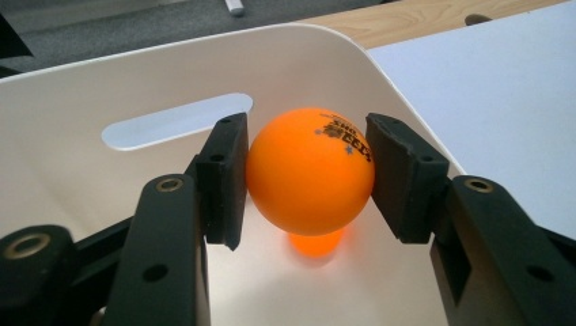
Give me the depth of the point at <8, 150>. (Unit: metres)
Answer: About 0.132 metres.
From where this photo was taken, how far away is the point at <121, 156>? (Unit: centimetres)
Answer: Depth: 17.0 centimetres.
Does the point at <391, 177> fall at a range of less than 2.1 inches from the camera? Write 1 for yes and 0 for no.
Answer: 0
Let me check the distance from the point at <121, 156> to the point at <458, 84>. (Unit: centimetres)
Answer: Somewhere around 35.0 centimetres.
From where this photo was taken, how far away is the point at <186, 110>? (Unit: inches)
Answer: Somewhere near 11.5 inches.
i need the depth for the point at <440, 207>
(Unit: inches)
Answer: It's 3.2 inches away.
